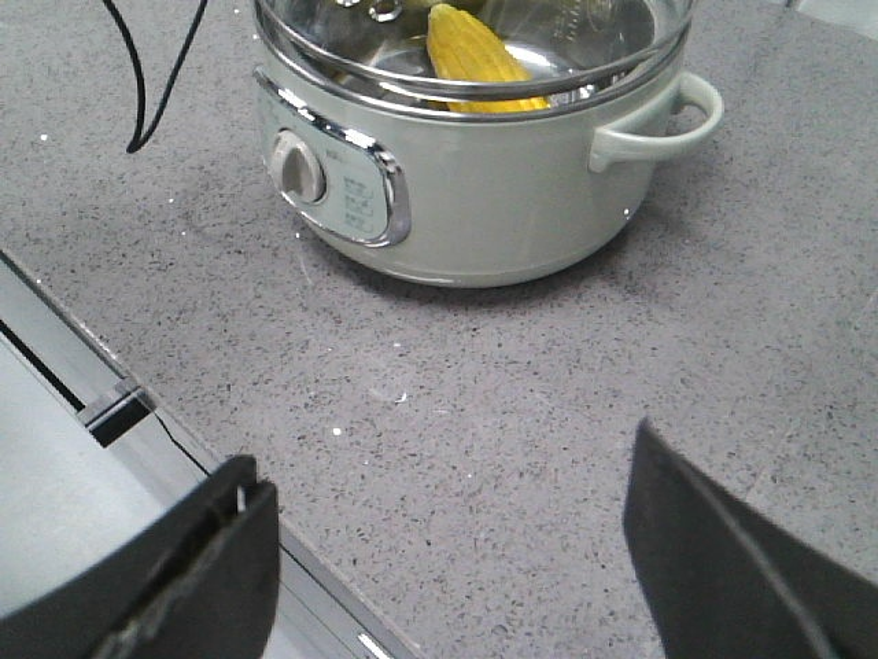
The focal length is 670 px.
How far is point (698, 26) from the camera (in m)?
0.614
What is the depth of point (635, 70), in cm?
32.2
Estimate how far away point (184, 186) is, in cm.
47.3
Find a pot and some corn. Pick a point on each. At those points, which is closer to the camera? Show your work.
Pot: pixel (467, 180), depth ≈ 32.5 cm
Corn: pixel (473, 62), depth ≈ 40.5 cm
Compare the depths: 32.5 < 40.5
Closer to the camera: pot
